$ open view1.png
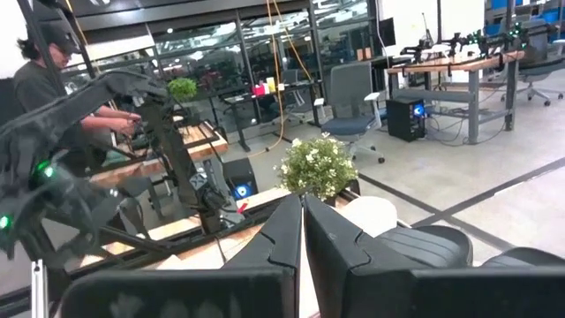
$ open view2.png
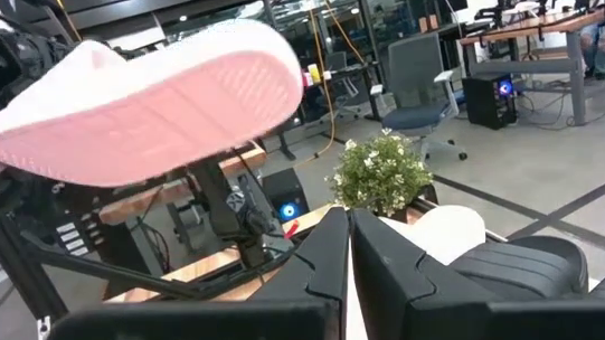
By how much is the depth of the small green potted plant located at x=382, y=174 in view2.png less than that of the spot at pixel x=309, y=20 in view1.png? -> 4.16 metres
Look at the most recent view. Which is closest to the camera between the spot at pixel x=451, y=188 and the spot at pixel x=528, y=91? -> The spot at pixel x=451, y=188
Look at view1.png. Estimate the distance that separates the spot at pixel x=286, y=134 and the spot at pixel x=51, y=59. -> 3.47 metres
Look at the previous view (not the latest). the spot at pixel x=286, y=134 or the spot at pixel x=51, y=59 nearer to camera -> The spot at pixel x=51, y=59
